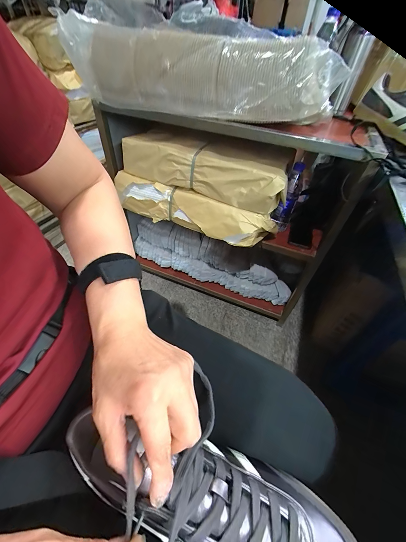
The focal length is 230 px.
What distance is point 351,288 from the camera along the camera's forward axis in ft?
2.64

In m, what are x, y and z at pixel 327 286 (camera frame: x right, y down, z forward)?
(0.516, 0.062, 0.940)

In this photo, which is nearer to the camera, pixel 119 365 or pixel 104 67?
pixel 119 365

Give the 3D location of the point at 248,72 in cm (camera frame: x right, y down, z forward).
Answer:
(10.9, -47.1, 54.0)

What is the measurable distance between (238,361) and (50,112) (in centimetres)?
30.9

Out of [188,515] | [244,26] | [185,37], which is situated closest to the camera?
[188,515]

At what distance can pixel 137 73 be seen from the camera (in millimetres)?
596

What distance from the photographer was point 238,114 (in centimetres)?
56.1

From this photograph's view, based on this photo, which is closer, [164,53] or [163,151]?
[164,53]

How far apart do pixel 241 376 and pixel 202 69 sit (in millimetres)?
699

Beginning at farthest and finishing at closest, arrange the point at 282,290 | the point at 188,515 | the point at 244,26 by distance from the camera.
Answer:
the point at 282,290
the point at 244,26
the point at 188,515

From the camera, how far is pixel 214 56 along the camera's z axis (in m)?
0.55

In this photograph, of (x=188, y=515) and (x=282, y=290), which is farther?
(x=282, y=290)

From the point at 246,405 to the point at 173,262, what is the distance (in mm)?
888

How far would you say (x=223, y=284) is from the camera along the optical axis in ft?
3.47

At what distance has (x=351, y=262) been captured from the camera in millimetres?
759

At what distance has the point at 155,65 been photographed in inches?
22.47

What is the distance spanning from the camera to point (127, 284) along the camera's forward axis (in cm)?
23.1

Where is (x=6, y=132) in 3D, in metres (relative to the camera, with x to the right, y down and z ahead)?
(-0.151, -0.106, 0.174)

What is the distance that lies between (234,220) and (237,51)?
39.3 cm

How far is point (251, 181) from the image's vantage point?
2.079ft

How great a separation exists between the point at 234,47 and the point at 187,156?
25.9cm

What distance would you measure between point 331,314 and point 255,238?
0.48 m
